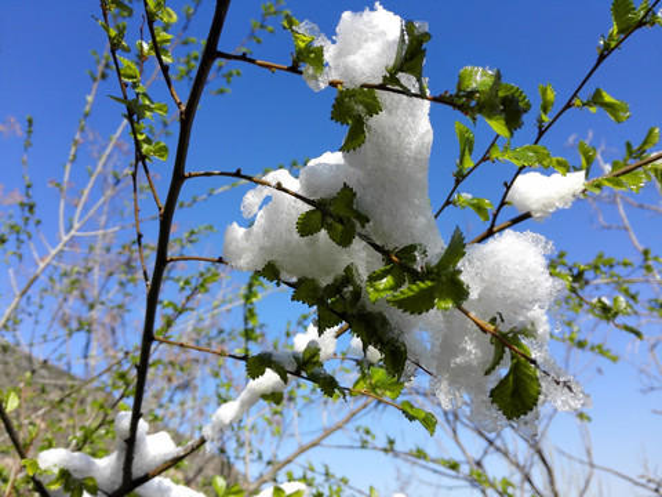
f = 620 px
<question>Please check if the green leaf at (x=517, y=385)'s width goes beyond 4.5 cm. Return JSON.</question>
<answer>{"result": false}</answer>
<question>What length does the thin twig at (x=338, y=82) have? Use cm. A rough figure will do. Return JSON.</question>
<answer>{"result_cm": 13}</answer>
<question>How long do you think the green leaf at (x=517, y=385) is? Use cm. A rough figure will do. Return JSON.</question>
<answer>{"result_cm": 4}</answer>
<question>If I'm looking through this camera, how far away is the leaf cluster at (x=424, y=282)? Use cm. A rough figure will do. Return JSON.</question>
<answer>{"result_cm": 32}</answer>
